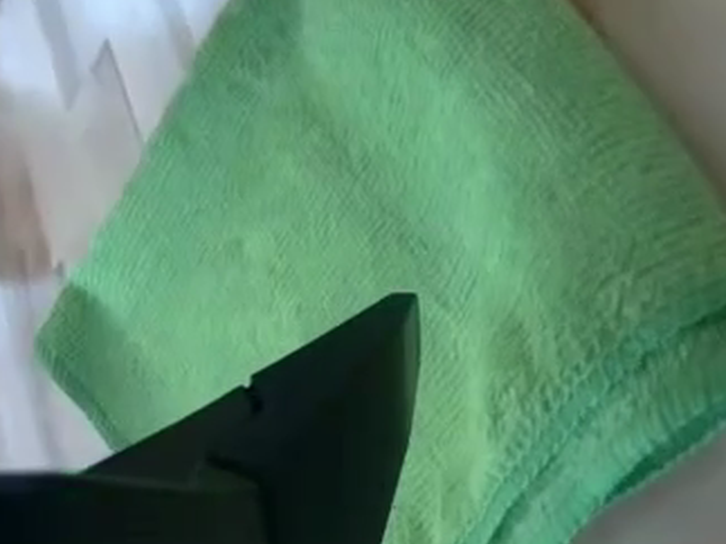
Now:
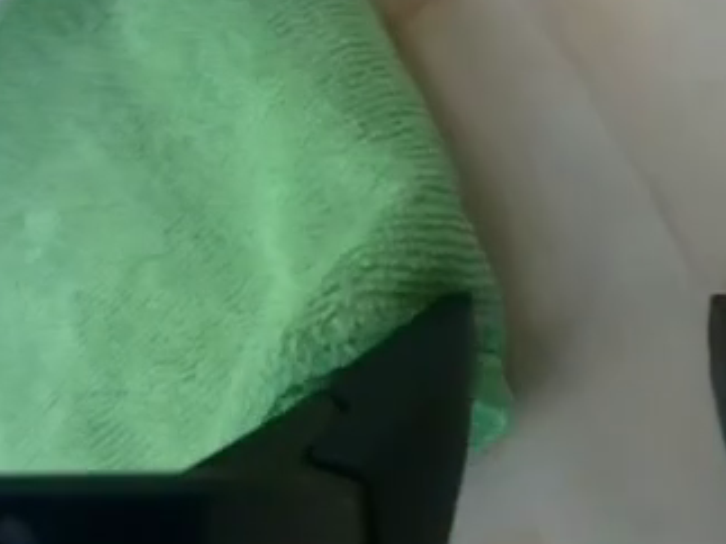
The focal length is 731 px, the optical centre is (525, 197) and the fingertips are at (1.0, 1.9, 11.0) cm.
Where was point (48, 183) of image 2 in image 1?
[259, 208]
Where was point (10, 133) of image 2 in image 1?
[221, 167]
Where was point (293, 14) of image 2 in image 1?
[475, 4]
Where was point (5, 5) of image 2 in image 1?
[206, 51]
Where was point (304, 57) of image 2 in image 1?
[492, 43]
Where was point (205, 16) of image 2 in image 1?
[388, 23]
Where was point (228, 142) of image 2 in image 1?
[419, 141]
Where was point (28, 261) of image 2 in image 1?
[251, 283]
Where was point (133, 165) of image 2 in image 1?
[333, 179]
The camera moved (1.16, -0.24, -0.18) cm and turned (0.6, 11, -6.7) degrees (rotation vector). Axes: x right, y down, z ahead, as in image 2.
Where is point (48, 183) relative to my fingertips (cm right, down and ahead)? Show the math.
In image 1: (259, 208)
Lens distortion: small, but the point shifts too little to triangulate reliably
Depth by eye ≈ 16.1 cm
Right of the camera = (x - centre x) * depth / focal length = (48 - 525) * 16.1 / 731 = -10.5 cm
Down from the camera = (y - centre y) * depth / focal length = (183 - 197) * 16.1 / 731 = -0.3 cm
Offset = (right, down, depth) - fingertips = (-10.5, -0.3, 16.1) - (1.0, 1.9, 11.0) = (-11.5, -2.2, 5.1) cm
Would closing now pinch that exact spot? no
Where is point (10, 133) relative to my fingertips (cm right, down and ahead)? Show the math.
In image 1: (221, 167)
Lens distortion: small, but the point shifts too little to triangulate reliably
Depth by eye ≈ 16.7 cm
Right of the camera = (x - centre x) * depth / focal length = (10 - 525) * 16.7 / 731 = -11.8 cm
Down from the camera = (y - centre y) * depth / focal length = (133 - 197) * 16.7 / 731 = -1.5 cm
Offset = (right, down, depth) - fingertips = (-11.8, -1.5, 16.7) - (1.0, 1.9, 11.0) = (-12.8, -3.4, 5.7) cm
Would closing now pinch that exact spot? no
